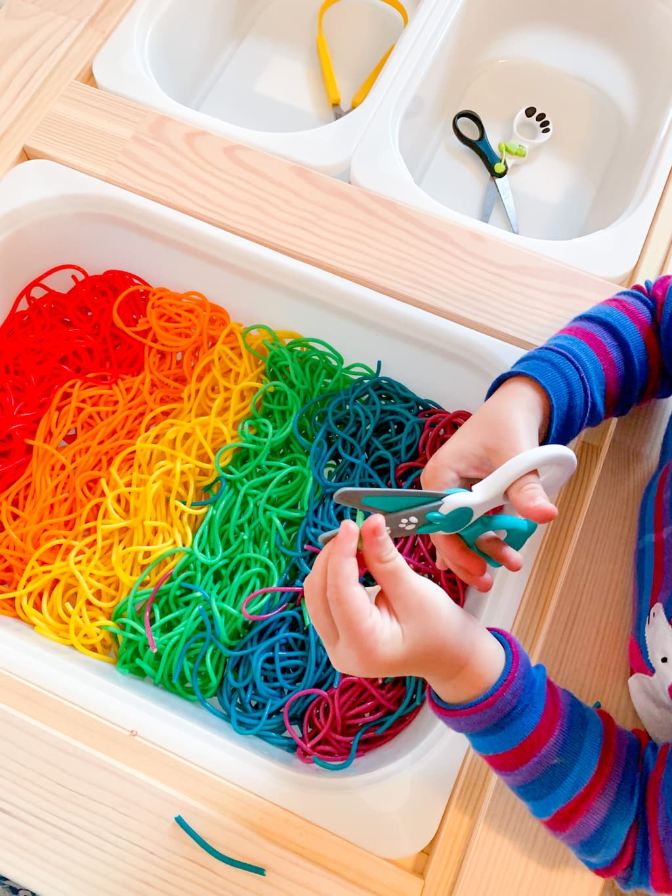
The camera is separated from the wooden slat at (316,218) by 0.745 meters.
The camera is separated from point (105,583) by 0.739 meters.
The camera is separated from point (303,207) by 0.747 meters.
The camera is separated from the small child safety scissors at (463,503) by 0.521 meters.
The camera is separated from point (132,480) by 0.763 meters.
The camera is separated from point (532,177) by 0.893 meters.
